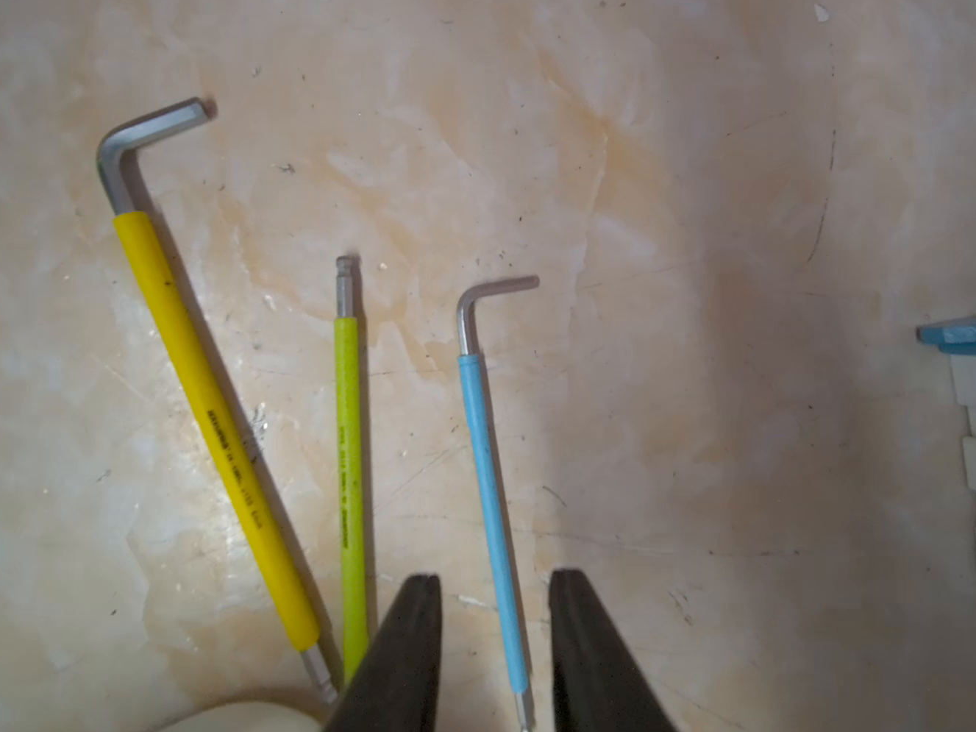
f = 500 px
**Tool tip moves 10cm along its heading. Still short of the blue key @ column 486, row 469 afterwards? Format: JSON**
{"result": false}

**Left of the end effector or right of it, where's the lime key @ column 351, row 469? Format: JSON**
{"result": "left"}

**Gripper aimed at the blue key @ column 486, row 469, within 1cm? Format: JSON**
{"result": false}

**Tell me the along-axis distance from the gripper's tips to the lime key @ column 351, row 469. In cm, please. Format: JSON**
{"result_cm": 6.3}

